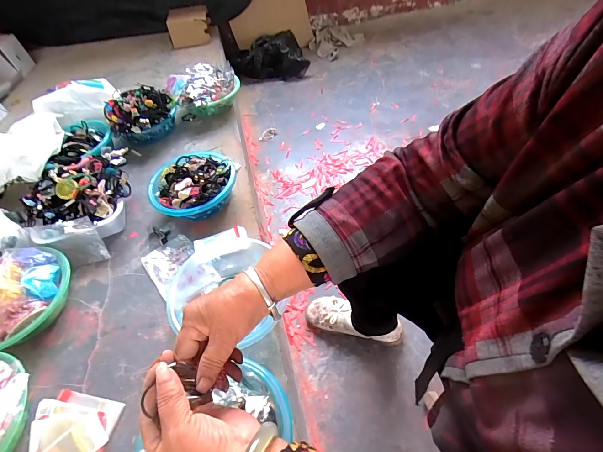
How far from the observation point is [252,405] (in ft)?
1.601

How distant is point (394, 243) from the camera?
34.3 centimetres

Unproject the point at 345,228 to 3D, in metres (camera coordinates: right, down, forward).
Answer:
(0.046, 0.002, 0.328)

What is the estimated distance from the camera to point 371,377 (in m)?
0.729

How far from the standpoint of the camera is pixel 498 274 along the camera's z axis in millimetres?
239

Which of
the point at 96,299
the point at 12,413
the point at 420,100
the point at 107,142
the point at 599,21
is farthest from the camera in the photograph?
the point at 420,100

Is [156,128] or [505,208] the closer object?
[505,208]

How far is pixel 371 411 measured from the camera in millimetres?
687

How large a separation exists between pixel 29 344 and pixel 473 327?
0.848 m

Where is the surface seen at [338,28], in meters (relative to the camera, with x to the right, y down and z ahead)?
(0.227, -1.204, 1.917)

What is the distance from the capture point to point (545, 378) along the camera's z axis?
187 mm

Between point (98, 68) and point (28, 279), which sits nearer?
point (28, 279)

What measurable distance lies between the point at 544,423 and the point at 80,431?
0.623 metres

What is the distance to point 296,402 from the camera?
558mm

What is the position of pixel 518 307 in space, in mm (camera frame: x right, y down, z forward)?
(143, 54, 208)

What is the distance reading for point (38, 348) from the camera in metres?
0.657

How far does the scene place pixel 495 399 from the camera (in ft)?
0.734

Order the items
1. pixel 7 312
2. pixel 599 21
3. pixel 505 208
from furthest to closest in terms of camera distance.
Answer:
pixel 7 312, pixel 505 208, pixel 599 21

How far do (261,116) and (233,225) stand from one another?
2.949 ft

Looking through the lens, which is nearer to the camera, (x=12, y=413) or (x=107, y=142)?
(x=12, y=413)

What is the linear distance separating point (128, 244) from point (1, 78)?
57.51 inches

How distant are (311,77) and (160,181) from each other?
3.753 ft

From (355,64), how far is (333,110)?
1.591ft
